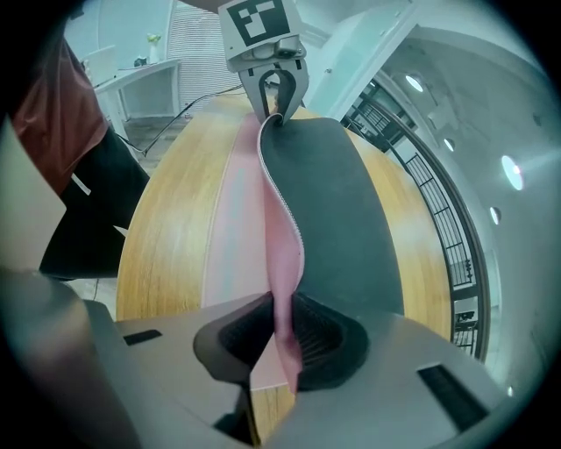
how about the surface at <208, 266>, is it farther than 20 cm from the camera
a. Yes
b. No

b.

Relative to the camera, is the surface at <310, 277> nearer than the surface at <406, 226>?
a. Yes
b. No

a.

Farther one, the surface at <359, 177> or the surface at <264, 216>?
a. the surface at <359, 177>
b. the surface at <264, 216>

a.

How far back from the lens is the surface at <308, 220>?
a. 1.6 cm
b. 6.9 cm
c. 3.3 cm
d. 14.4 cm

d.

